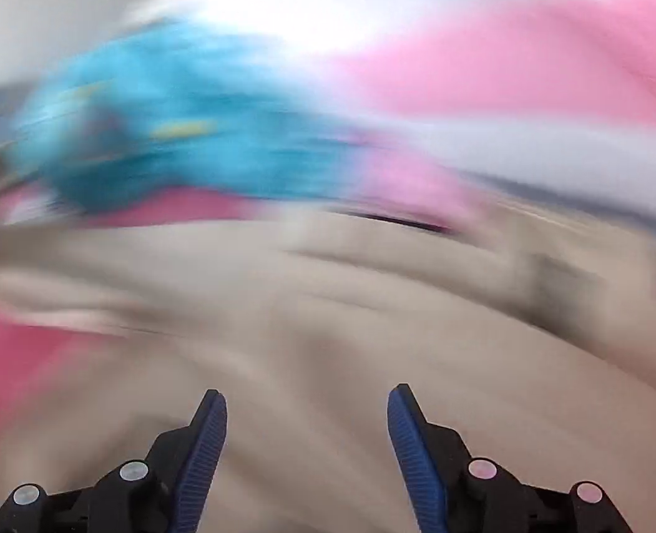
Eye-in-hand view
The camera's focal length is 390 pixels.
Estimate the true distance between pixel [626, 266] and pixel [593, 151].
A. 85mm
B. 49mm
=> A
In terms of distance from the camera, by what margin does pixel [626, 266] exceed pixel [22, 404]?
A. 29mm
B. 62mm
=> A
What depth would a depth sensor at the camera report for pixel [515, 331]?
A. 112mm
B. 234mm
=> B
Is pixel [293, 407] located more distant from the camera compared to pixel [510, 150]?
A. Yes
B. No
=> B
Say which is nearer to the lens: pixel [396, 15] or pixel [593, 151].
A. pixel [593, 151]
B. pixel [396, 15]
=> A
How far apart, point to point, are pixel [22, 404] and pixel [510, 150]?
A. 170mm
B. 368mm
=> B
